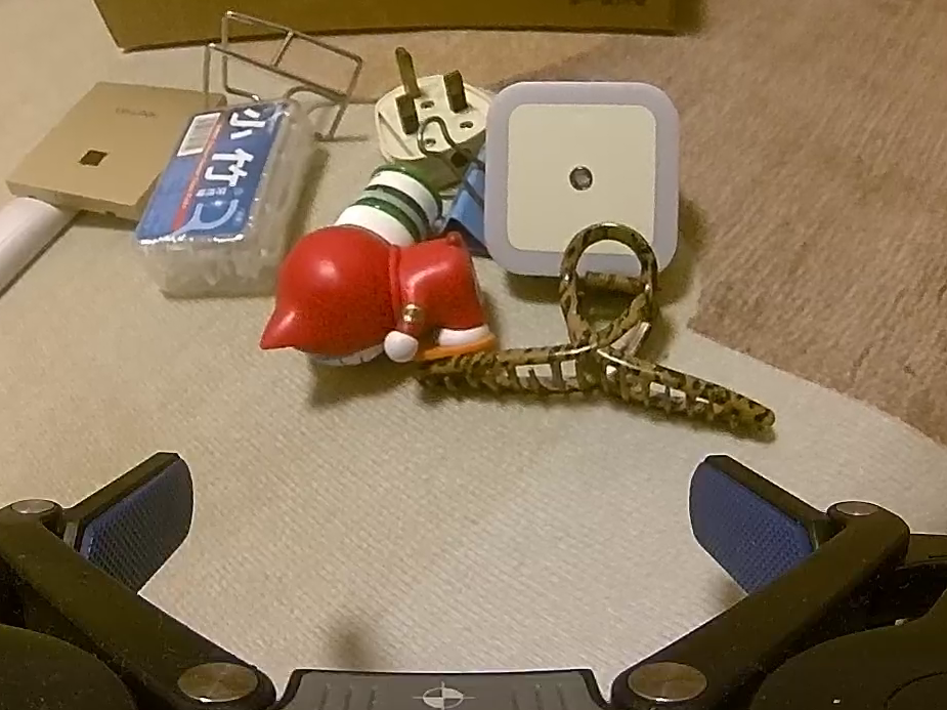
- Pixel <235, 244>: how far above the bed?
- 1 inch
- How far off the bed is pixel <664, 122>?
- 2 inches
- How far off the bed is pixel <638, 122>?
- 2 inches
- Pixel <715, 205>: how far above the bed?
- 0 inches
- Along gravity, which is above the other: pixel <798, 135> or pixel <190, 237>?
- pixel <190, 237>
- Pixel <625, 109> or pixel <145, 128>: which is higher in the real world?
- pixel <625, 109>
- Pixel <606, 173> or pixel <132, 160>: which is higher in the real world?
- pixel <606, 173>
